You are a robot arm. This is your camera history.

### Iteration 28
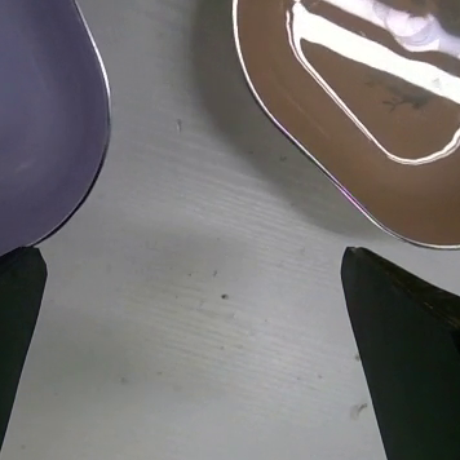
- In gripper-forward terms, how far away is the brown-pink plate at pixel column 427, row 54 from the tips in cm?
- 9 centimetres.

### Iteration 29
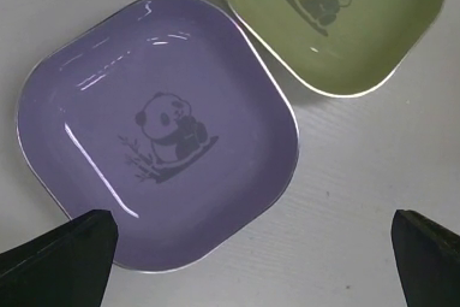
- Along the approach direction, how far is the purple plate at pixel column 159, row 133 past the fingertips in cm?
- The purple plate at pixel column 159, row 133: 12 centimetres.
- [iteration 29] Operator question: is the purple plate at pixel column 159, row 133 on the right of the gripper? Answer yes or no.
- No
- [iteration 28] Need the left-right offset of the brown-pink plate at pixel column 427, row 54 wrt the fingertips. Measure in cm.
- Just about 9 centimetres right.
